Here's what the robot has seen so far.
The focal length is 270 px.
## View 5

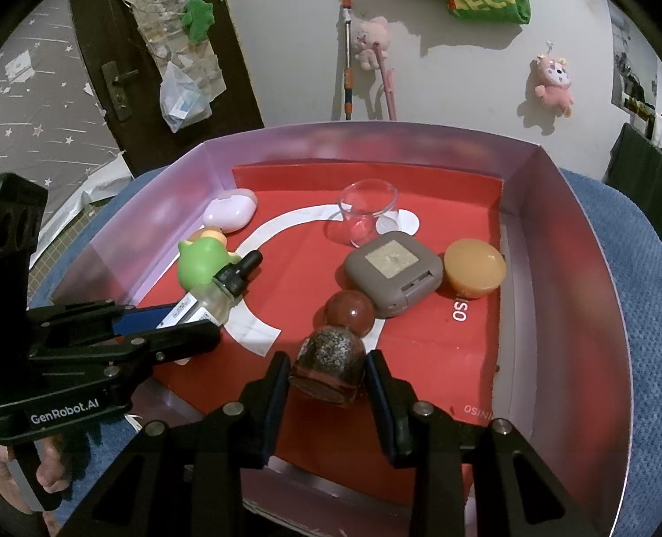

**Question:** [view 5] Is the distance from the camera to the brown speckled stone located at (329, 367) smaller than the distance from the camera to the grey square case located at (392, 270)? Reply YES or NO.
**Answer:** YES

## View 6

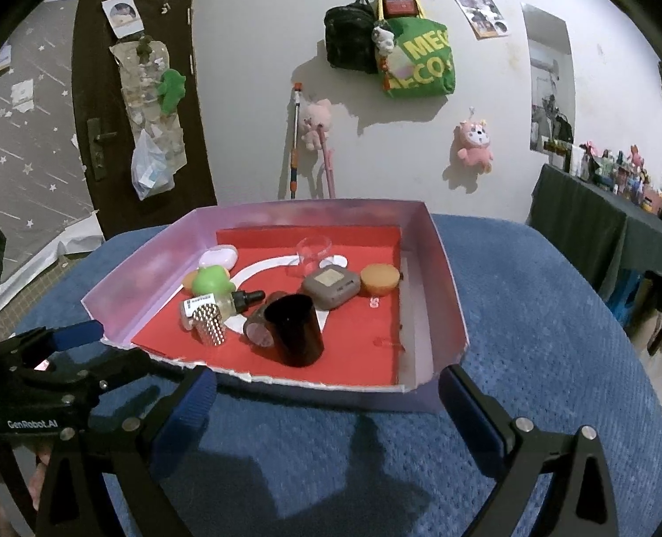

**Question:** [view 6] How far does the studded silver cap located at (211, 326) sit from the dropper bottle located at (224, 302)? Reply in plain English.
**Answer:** The distance of the dropper bottle located at (224, 302) from the studded silver cap located at (211, 326) is about 0.031 metres.

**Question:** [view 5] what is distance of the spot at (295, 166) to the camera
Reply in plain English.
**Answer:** Along the camera's viewing axis, the spot at (295, 166) is 0.229 metres out.

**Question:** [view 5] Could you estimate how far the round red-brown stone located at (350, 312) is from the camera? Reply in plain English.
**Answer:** The distance between the lens and the round red-brown stone located at (350, 312) is 0.126 metres.

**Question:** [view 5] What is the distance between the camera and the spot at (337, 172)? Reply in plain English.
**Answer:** The spot at (337, 172) has a depth from the camera of 0.219 metres.

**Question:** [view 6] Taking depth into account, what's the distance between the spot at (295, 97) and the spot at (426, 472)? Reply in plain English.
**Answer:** Between the spot at (295, 97) and the spot at (426, 472), the distance is 1.397 metres.

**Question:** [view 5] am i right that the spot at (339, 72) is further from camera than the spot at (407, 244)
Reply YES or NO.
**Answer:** YES

